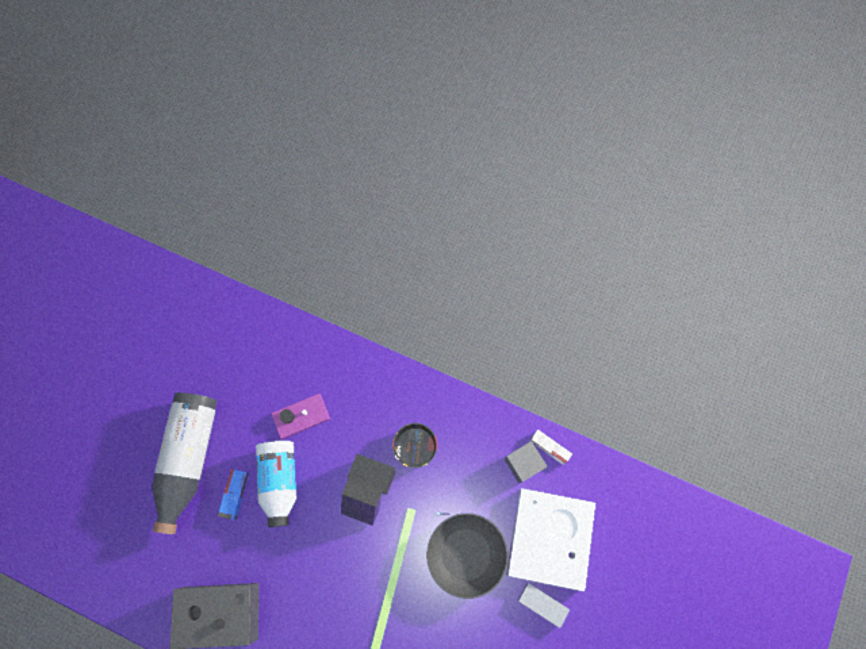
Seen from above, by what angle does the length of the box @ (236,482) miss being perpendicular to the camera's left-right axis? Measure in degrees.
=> 10
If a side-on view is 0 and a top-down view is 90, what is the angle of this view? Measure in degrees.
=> 73
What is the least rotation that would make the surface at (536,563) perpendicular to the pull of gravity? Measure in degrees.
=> 0
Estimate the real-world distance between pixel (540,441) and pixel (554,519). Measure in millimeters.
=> 113
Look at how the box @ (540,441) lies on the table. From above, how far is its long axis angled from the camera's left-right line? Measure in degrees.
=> 36
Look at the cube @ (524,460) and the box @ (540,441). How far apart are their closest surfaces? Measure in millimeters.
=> 7
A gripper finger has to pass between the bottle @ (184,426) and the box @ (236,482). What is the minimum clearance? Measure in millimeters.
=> 38
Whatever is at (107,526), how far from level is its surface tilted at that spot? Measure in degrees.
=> 0
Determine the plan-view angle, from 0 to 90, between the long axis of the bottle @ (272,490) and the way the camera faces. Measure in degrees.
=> 8
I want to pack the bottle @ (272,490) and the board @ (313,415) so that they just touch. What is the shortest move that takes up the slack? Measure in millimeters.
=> 10
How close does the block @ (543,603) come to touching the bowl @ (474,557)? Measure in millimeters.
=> 38
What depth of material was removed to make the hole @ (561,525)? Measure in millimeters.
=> 5
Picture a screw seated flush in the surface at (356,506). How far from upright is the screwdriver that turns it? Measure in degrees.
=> 69
